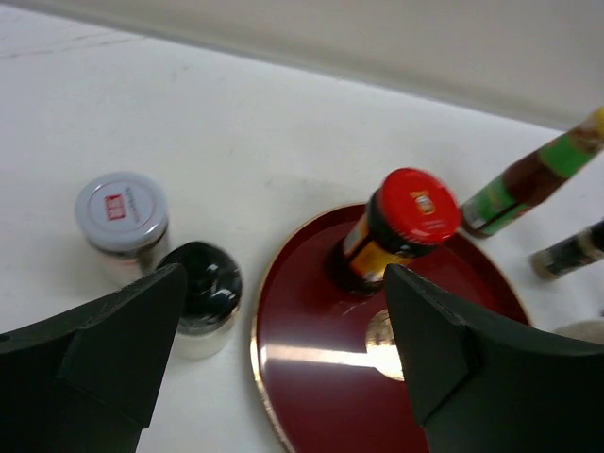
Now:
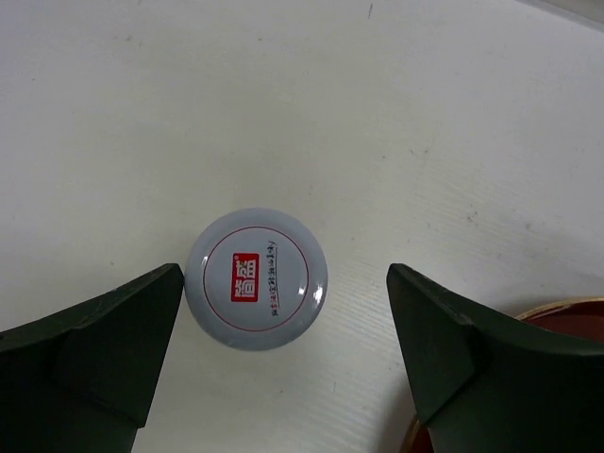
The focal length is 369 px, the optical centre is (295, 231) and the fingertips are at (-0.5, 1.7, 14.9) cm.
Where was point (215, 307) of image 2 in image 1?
[98, 225]
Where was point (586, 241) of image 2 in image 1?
[340, 183]
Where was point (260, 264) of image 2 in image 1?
[122, 199]
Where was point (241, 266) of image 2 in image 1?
[111, 202]
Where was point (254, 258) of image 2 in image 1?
[118, 196]
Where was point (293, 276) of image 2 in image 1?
[144, 203]
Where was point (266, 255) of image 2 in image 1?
[125, 194]
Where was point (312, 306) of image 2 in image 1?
[159, 217]
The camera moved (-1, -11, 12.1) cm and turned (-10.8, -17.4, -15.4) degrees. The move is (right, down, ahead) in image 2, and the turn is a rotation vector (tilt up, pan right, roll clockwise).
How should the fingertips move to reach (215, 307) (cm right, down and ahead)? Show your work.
In image 1: (98, 225)
Lens distortion: small
With the camera's turn undone = (98, 225) rotated by (10.8, 17.4, 15.4) degrees = (237, 124)
Parallax in y = 124 - 307 = -183 px
Pixels from centre = 124 - 231 = -107 px
Depth = (focal length * move down - pixels from centre * move ahead) / parallax = (369 * (-11) - (-107) * 12.1) / (-183) = (-4059 - (-1294.7)) / (-183) = -2764.3 / (-183) = 15.1 cm
Right of the camera = (x - centre x) * depth / focal length = (215 - 295) * 15.1 / 369 = -3.3 cm
Down from the camera = (y - centre y) * depth / focal length = (307 - 231) * 15.1 / 369 = 3.1 cm
From the fingertips = (right, down, depth) - fingertips = (-3.3, 3.1, 15.1) - (-0.5, 1.7, 14.9) = (-2.8, 1.4, 0.2) cm
Is that point where the fingertips would close? maybe
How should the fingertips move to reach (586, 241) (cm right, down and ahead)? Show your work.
In image 1: (340, 183)
Lens distortion: small
With the camera's turn undone = (340, 183) rotated by (10.8, 17.4, 15.4) degrees = (489, 134)
Parallax in y = 134 - 241 = -107 px
Pixels from centre = 134 - 231 = -97 px
Depth = (focal length * move down - pixels from centre * move ahead) / parallax = (369 * (-11) - (-97) * 12.1) / (-107) = (-4059 - (-1173.7)) / (-107) = -2885.3 / (-107) = 27.0 cm
Right of the camera ≈ 21.6 cm
Down from the camera ≈ 0.7 cm
From the fingertips = (right, down, depth) - fingertips = (21.6, 0.7, 27.0) - (-0.5, 1.7, 14.9) = (22.1, -1.0, 12.1) cm
Is that point where the fingertips would close? no
